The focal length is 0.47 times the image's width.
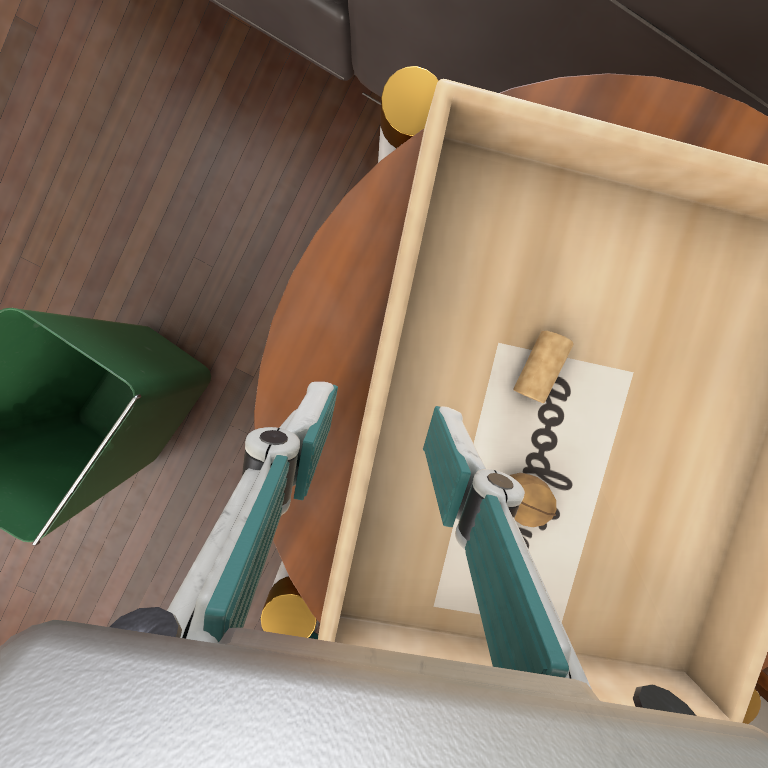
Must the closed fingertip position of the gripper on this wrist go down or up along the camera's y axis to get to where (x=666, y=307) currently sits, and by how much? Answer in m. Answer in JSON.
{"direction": "up", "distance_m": 0.076}

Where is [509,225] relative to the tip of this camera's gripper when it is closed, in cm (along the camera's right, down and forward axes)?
(8.5, -12.8, 8.5)

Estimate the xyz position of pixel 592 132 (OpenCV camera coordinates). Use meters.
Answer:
(0.116, -0.140, 0.214)

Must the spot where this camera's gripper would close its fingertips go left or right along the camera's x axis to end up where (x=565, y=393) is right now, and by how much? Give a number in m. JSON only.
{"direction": "right", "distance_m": 0.129}

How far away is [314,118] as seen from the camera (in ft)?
2.76

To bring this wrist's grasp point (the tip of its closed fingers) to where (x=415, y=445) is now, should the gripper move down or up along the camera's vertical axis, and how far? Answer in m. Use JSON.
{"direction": "down", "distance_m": 0.021}

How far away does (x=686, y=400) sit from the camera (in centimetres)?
27.7

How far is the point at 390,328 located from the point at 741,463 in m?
0.28

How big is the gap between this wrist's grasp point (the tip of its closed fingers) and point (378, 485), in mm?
115

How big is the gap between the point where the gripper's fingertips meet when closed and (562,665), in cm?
10.9

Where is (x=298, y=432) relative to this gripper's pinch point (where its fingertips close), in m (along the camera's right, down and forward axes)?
(-0.029, -0.006, -0.037)

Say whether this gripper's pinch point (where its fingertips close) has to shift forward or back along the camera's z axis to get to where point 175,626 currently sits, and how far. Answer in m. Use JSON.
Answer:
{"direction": "back", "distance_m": 0.121}

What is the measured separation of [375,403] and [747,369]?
0.27 m

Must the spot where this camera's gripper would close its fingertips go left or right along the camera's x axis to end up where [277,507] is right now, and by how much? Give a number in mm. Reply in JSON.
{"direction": "left", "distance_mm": 29}

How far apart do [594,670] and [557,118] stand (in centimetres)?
37.1

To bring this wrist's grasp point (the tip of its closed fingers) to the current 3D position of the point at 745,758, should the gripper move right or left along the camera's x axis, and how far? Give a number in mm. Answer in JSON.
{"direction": "right", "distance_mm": 44}

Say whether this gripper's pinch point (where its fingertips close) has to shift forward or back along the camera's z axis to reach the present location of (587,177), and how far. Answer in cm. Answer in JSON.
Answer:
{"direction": "forward", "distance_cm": 8.4}

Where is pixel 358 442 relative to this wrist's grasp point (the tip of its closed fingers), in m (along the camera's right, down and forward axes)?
(-0.017, 0.018, 0.097)

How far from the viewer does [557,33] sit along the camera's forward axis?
414 mm

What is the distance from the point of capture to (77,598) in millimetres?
951
